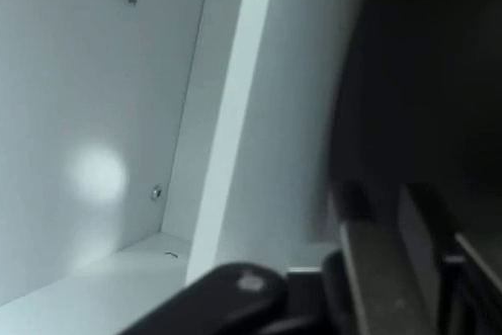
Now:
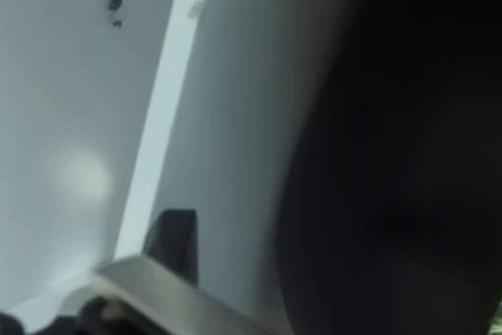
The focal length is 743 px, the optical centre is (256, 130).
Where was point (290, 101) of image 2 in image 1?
[346, 2]
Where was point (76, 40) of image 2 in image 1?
[97, 16]
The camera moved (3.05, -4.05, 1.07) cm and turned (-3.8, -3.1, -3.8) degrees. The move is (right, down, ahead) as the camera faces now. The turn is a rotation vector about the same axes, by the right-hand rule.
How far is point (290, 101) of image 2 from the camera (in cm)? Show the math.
In image 1: (346, 2)
Lens distortion: small
Corrected for the turn = (346, 2) rotated by (3.8, 3.1, 3.8) degrees = (399, -43)
Parallax in y = -43 - 101 = -144 px
Pixels from centre = -43 - 130 = -173 px
Depth = (focal length × move down - pixels from centre × move ahead) / parallax = (743 × (-4.05) - (-173) × 1.07) / (-144) = (-3009.15 - (-185.11)) / (-144) = -2824.04 / (-144) = 19.6 cm
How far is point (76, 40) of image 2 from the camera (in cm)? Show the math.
In image 1: (97, 16)
Lens distortion: small
Corrected for the turn = (97, 16) rotated by (3.8, 3.1, 3.8) degrees = (146, -43)
Parallax in y = -43 - 40 = -83 px
Pixels from centre = -43 - 130 = -173 px
Depth = (focal length × move down - pixels from centre × move ahead) / parallax = (743 × (-4.05) - (-173) × 1.07) / (-83) = (-3009.15 - (-185.11)) / (-83) = -2824.04 / (-83) = 34.0 cm
